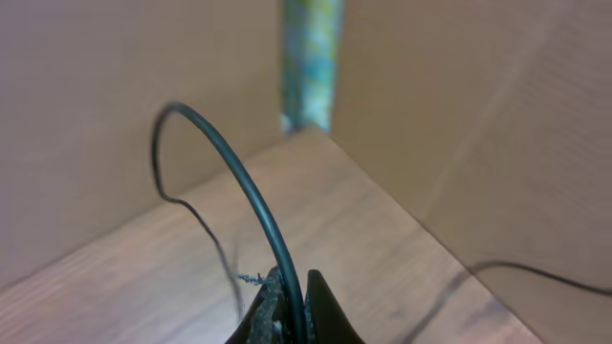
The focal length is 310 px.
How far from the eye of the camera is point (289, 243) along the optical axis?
1.404 feet

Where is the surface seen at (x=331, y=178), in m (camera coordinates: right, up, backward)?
(0.044, -0.013, -0.489)

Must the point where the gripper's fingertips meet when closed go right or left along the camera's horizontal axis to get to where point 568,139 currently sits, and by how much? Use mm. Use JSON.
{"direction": "right", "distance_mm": 205}

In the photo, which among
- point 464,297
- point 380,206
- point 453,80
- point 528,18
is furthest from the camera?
point 380,206

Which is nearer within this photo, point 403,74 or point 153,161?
point 403,74

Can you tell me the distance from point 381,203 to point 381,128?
0.379 ft

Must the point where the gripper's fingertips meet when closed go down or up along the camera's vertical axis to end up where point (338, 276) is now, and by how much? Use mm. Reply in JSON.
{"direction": "down", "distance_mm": 103}

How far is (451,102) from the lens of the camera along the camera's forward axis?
30.7 centimetres

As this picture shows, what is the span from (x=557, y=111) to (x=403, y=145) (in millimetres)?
177

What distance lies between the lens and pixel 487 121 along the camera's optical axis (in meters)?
0.286

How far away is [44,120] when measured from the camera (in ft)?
0.939

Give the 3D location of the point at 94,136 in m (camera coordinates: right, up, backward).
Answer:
(-0.221, 0.036, -0.326)

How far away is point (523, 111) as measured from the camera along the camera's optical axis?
9.99 inches

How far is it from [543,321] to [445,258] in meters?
0.118

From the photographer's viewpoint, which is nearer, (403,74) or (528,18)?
(528,18)

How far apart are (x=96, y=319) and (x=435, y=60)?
481 millimetres

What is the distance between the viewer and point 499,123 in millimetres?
276

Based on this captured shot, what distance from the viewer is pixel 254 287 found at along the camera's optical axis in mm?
394

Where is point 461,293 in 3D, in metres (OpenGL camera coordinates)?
(0.199, -0.156, -0.388)

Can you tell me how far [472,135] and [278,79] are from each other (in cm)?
26.8

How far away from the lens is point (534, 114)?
249 mm

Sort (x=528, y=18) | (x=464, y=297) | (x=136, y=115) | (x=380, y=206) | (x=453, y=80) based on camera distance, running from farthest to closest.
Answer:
(x=380, y=206) > (x=464, y=297) > (x=136, y=115) > (x=453, y=80) > (x=528, y=18)

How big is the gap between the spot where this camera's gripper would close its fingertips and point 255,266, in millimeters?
334

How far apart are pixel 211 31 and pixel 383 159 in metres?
0.276

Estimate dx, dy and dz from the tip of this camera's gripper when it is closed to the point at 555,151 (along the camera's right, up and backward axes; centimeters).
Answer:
(20.5, 5.0, -15.5)

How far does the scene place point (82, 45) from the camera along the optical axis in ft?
0.873

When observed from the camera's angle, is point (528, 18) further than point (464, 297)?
No
